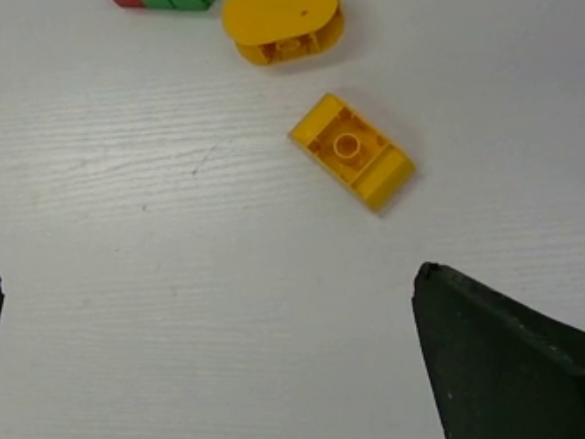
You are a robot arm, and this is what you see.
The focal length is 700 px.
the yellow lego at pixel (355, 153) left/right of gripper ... Right.
